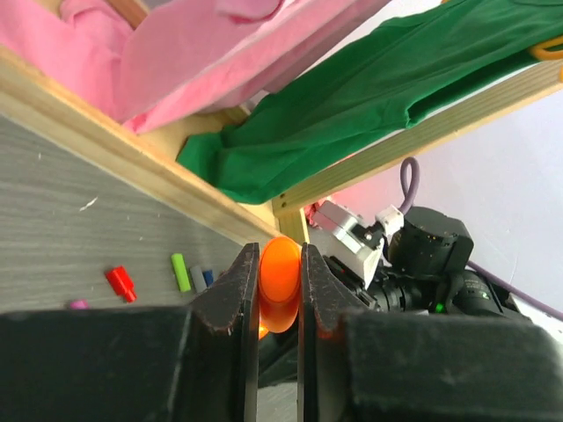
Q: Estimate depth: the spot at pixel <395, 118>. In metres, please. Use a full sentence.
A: In this image, the depth of the spot at pixel <395, 118> is roughly 0.331 metres.
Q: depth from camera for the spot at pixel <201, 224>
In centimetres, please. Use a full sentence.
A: The spot at pixel <201, 224> appears at a camera distance of 45.1 centimetres.
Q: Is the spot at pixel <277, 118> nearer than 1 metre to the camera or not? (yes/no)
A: Yes.
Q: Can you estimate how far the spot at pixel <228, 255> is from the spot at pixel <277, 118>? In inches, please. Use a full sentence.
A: The real-world distance between the spot at pixel <277, 118> and the spot at pixel <228, 255> is approximately 9.0 inches.
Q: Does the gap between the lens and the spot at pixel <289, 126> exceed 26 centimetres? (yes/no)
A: Yes.
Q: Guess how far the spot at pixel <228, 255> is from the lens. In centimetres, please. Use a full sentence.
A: The depth of the spot at pixel <228, 255> is 47.6 centimetres.
